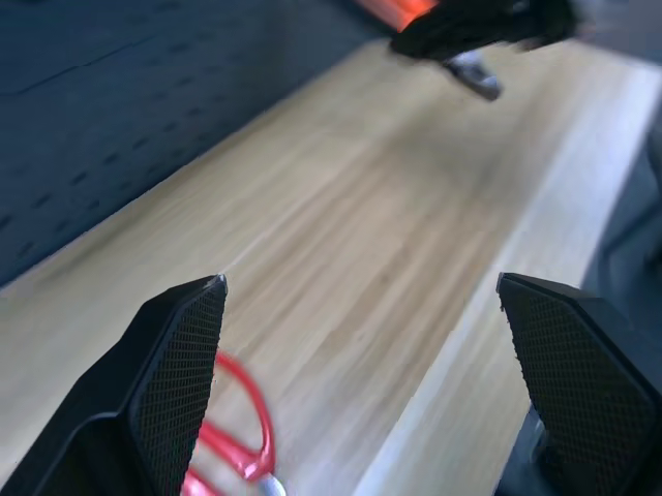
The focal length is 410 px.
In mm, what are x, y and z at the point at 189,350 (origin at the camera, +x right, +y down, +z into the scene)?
(-27, 19, 78)

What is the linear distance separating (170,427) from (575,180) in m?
0.40

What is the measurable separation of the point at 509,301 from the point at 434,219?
243mm

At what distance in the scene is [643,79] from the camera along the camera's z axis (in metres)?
0.49

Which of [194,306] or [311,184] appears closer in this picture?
[194,306]

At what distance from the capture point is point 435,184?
0.36m

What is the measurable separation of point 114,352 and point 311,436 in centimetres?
19.6

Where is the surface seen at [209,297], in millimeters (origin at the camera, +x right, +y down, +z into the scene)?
(-27, 10, 92)

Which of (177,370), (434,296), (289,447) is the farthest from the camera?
(434,296)

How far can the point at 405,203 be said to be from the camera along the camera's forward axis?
1.137 ft

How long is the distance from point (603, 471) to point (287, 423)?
0.20 m

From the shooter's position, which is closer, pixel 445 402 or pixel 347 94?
pixel 445 402

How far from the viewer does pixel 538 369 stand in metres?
0.09

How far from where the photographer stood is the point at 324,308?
286 millimetres

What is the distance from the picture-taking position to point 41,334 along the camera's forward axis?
261mm

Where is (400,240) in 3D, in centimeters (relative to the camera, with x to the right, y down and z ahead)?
(5.5, -0.8, 32.3)

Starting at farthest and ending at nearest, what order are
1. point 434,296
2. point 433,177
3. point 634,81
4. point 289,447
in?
1. point 634,81
2. point 433,177
3. point 434,296
4. point 289,447

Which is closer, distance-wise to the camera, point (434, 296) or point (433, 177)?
point (434, 296)

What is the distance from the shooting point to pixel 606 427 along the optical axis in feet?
0.21

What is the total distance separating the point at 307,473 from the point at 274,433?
29mm

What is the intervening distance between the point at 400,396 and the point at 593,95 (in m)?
0.43

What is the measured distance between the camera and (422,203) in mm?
348

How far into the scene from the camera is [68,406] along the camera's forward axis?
5.9cm
